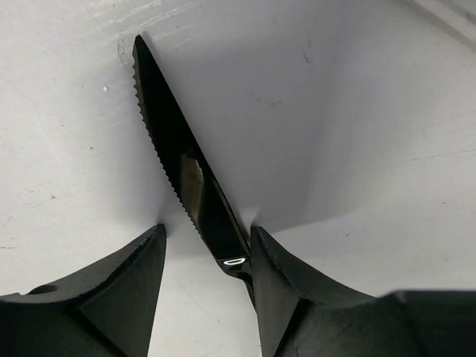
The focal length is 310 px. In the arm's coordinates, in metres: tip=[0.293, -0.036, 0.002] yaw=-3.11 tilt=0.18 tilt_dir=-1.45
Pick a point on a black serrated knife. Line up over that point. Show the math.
Black serrated knife: at (190, 175)
Going straight down, the gripper lands at: (206, 231)
Offset right in the picture ≈ -0.005 m
Offset up in the picture ≈ 0.035 m
Picture right, in the arm's axes = (cos(yaw), sin(yaw)) = (cos(-3.11), sin(-3.11)) = (-1.000, -0.032)
Picture up, in the arm's axes = (-sin(yaw), cos(yaw)) = (0.032, -1.000)
Move = offset right * picture right + offset up * picture up = -0.005 * (-1.000, -0.032) + 0.035 * (0.032, -1.000) = (0.006, -0.035) m
Goal = tip + move = (0.293, -0.036) + (0.006, -0.035) = (0.299, -0.071) m
Length of the move = sqrt(0.006^2 + (-0.035)^2) = 0.036 m
Lined up to begin with (within 0.02 m)? 0.036 >= 0.02, so no
